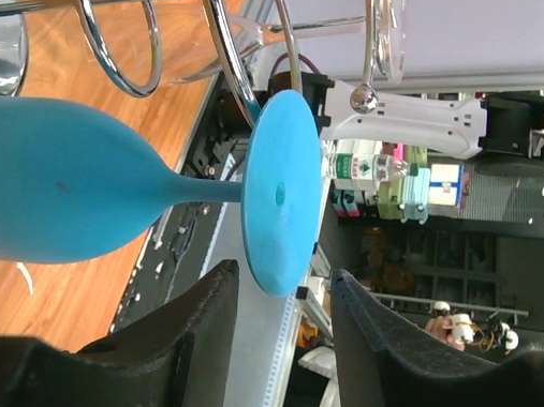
> What's the camera depth reading for pixel x=101, y=16, in meters?
approximately 0.380 metres
> Could you check which is nearer to the camera, pixel x=5, y=227 or pixel x=414, y=0?
pixel x=5, y=227
> Find the distance between pixel x=216, y=387 and pixel x=409, y=230. (Unit: meters)
approximately 4.724 metres
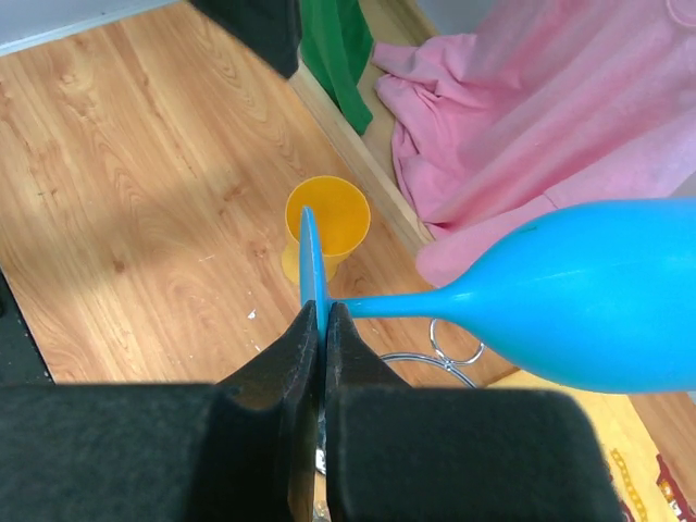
> What's the camera depth reading for pixel x=434, y=265, in meters?
approximately 0.413 metres
> Could you check which is nearer to the camera, pixel x=381, y=103 or pixel x=91, y=355?
pixel x=91, y=355
> Find the distance between pixel x=552, y=38 and pixel x=609, y=99. (Unit: meters)
approximately 0.215 metres
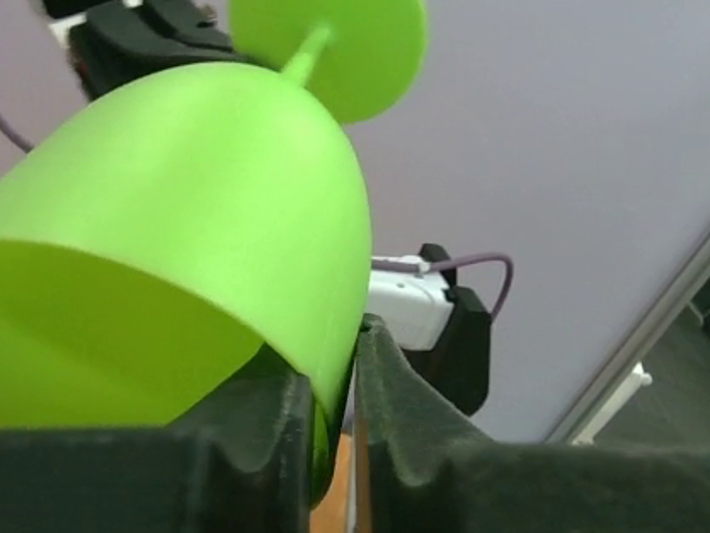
> What's the camera depth reading for pixel x=651, y=315, in meters?
approximately 0.940 metres
> Could you check which is nearer to the camera, pixel x=370, y=48 or pixel x=125, y=101?
pixel x=125, y=101
> Find the distance between pixel x=496, y=424 and pixel x=370, y=48. (Unit: meters)
approximately 0.911 metres
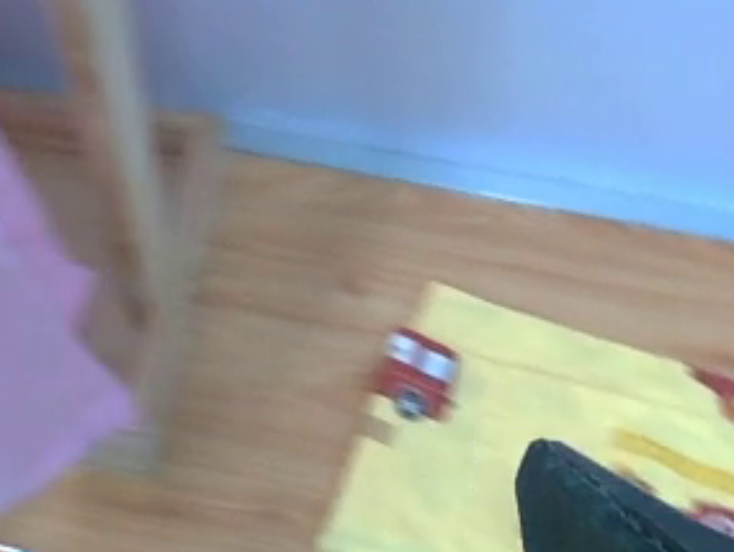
> What's the camera depth reading for pixel x=166, y=269, in meters?
approximately 0.604 metres
> Find the distance between pixel x=204, y=341 and pixel x=328, y=452. (Unit: meters)
approximately 0.109 metres
